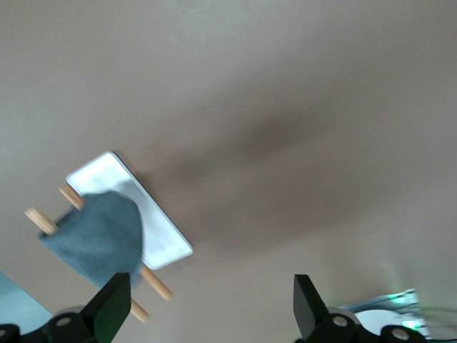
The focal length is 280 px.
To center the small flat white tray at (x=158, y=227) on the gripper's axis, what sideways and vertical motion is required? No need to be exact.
Shift 0.13m to the left and 0.07m down.
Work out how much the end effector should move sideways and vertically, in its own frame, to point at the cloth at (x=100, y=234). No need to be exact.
Shift 0.17m to the left and 0.04m down.
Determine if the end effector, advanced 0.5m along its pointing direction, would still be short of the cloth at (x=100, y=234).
no
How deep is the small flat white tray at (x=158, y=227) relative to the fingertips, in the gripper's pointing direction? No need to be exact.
0.35m more.
